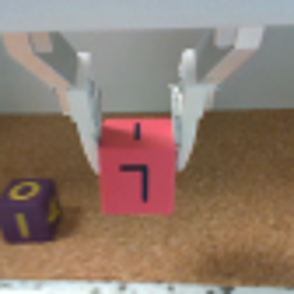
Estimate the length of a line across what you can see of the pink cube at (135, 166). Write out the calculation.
Actual size ≈ 3.2 cm
Opposite edges: (103, 166), (173, 166)
Apparent size = 173 − 103 = 70 px
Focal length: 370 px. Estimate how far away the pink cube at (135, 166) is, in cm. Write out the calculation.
Depth = focal length × actual size / apparent size = 370 × 3.2 / 70 = 16.9 cm
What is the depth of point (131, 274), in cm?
23.2
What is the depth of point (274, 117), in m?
0.449
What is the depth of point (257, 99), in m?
0.467
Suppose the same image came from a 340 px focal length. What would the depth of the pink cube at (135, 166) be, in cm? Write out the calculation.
Depth = focal length × actual size / apparent size = 340 × 3.2 / 70 = 15.5 cm
